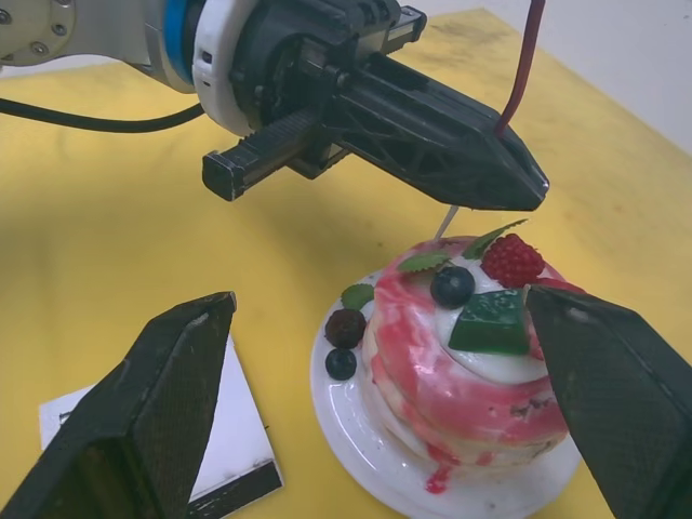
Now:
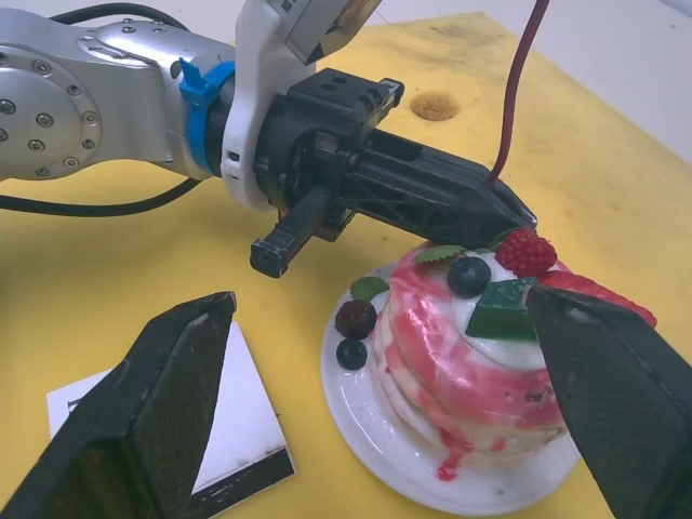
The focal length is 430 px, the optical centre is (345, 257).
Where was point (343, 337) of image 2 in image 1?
[332, 347]
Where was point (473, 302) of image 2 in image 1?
[455, 314]
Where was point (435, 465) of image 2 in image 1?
[424, 477]
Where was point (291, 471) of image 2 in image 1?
[279, 484]
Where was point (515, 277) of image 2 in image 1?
[499, 287]
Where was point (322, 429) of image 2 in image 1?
[312, 440]
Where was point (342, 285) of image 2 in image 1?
[333, 294]
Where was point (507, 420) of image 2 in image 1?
[492, 434]
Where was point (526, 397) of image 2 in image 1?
[510, 411]
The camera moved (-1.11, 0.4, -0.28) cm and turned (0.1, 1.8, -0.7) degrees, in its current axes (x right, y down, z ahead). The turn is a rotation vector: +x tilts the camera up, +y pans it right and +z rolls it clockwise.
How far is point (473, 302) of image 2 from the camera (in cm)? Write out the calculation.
Match in image 1: (455, 314)
Lens distortion: small
Corrected for the turn = (455, 314) rotated by (-0.1, -1.8, 0.7) degrees = (440, 316)
Shift in x = 440 - 473 = -33 px
Pixels from centre = 440 - 345 = 95 px
Depth = (focal length * move right - pixels from centre * move ahead) / shift = (430 * (-1.11) - 95 * (-0.28)) / (-33) = (-477.3 - (-26.6)) / (-33) = -450.7 / (-33) = 13.7 cm
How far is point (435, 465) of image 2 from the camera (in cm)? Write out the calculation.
Match in image 1: (424, 477)
Lens distortion: small
Corrected for the turn = (424, 477) rotated by (-0.1, -1.8, 0.7) degrees = (407, 478)
Shift in x = 407 - 435 = -28 px
Pixels from centre = 407 - 345 = 62 px
Depth = (focal length * move right - pixels from centre * move ahead) / shift = (430 * (-1.11) - 62 * (-0.28)) / (-28) = (-477.3 - (-17.36)) / (-28) = -459.94 / (-28) = 16.4 cm
